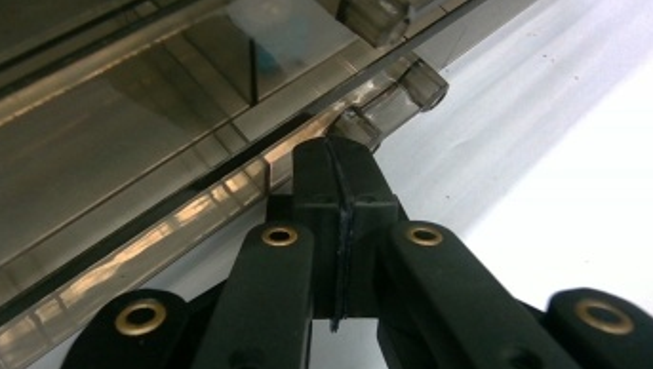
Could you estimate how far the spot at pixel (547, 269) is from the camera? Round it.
12 centimetres
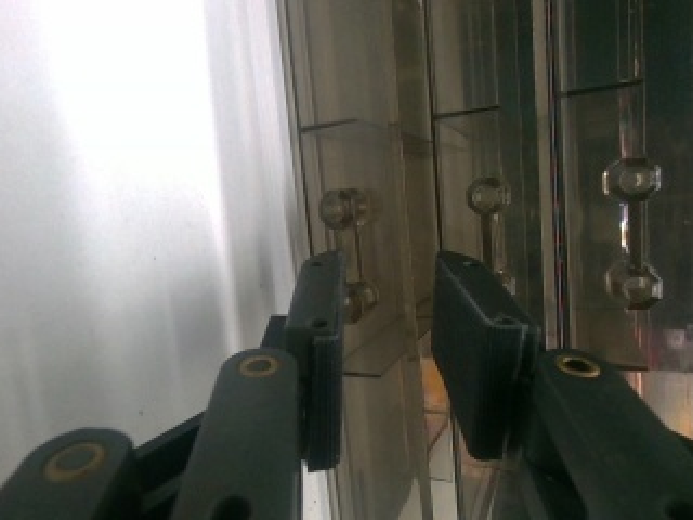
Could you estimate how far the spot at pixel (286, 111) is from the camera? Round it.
13 centimetres
